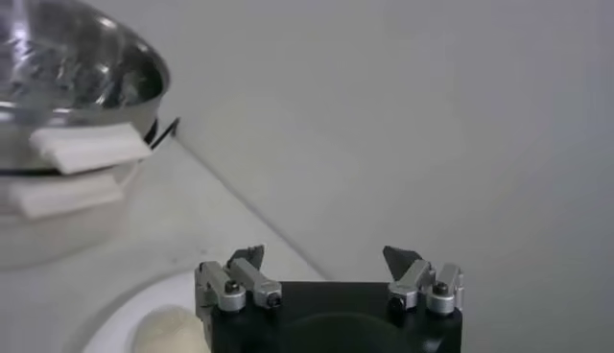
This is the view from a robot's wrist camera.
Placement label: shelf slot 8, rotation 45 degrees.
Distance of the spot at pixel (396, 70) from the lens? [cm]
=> 44.0 centimetres
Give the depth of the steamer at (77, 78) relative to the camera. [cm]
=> 39.5 centimetres
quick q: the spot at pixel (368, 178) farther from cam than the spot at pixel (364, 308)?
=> Yes
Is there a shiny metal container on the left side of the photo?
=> Yes, there is a shiny metal container on the left.
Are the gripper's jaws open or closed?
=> They are open.
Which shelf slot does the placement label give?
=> Slot 8
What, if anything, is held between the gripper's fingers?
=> The gripper isn't holding anything.
